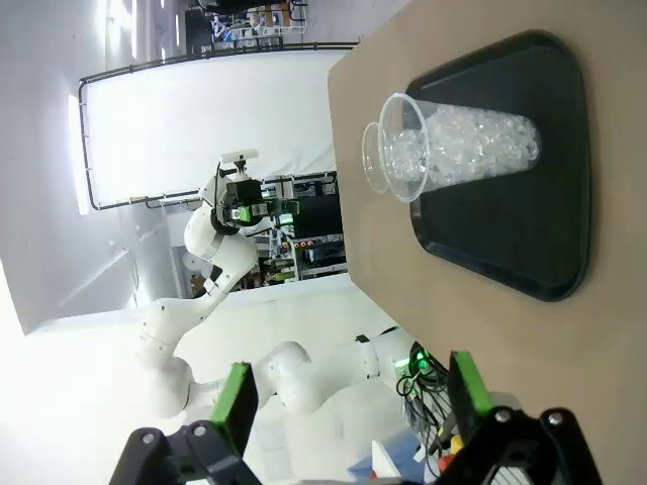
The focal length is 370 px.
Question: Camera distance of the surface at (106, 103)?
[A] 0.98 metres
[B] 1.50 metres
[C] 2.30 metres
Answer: C

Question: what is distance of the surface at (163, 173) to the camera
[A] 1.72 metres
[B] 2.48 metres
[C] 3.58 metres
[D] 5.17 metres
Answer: B

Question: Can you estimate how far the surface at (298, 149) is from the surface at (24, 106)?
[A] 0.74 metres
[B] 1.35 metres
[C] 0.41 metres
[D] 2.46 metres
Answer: D

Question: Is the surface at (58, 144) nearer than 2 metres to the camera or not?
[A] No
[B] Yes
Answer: A

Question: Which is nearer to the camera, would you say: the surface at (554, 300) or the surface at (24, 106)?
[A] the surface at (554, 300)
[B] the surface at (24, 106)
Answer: A

